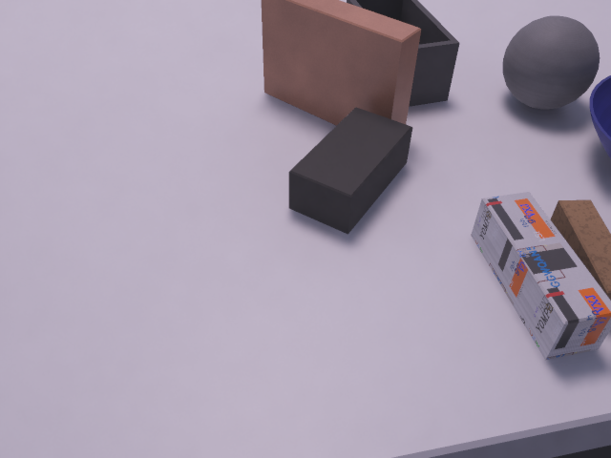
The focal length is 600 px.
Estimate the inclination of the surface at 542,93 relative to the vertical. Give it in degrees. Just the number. 12
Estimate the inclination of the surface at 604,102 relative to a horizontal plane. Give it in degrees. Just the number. 55
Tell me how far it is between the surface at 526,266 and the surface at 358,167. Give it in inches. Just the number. 3.7
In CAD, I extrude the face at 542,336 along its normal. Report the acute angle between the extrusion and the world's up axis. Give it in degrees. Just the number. 90
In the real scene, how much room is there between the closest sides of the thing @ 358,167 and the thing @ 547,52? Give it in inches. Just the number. 3.5
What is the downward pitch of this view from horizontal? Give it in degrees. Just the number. 44
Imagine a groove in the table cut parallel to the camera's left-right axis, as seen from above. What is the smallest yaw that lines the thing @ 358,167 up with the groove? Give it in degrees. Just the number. 58
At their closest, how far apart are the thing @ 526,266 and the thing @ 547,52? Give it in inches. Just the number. 4.0
